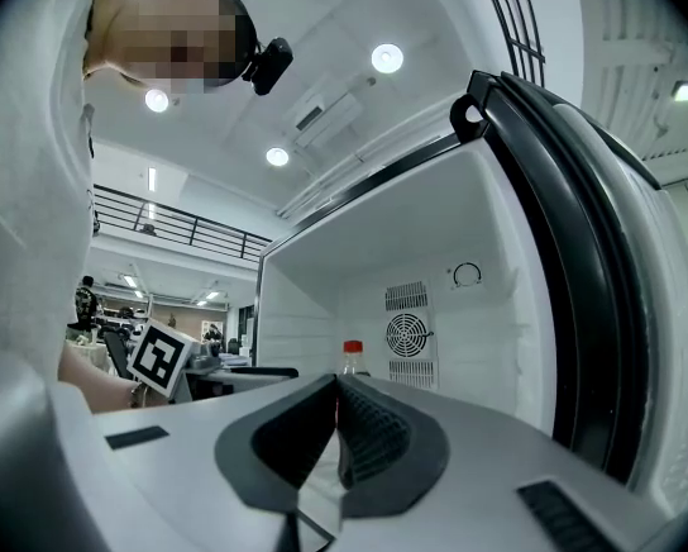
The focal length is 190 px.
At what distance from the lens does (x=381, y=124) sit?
3.232m

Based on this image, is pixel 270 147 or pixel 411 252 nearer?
pixel 411 252

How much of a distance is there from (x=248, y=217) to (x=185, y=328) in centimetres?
385.2

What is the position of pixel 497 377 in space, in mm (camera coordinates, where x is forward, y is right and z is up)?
(226, 237, -155)

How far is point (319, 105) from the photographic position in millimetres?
2720

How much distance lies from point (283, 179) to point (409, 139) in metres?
3.013

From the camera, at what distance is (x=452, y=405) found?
0.064 meters

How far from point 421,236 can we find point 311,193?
5006 millimetres

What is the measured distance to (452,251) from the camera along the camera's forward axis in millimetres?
309

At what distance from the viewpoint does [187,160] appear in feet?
10.433

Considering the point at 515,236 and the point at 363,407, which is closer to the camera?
the point at 363,407

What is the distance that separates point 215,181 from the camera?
385.3 cm

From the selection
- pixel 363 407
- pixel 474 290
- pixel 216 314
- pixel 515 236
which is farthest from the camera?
pixel 216 314

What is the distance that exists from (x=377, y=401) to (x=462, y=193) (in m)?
0.208

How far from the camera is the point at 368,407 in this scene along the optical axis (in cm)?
7.6

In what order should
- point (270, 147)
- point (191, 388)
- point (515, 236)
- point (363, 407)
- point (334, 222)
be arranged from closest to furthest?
point (363, 407), point (515, 236), point (191, 388), point (334, 222), point (270, 147)

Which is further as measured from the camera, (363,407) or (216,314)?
(216,314)

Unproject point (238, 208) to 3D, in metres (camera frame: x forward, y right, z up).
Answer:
(4.260, -2.623, 1.699)

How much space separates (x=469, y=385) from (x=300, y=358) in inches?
12.34

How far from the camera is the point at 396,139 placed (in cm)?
333.6

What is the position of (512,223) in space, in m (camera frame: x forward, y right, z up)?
(0.104, 0.115, 0.036)

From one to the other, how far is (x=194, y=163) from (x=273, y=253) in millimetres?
5119

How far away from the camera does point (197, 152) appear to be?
3110mm
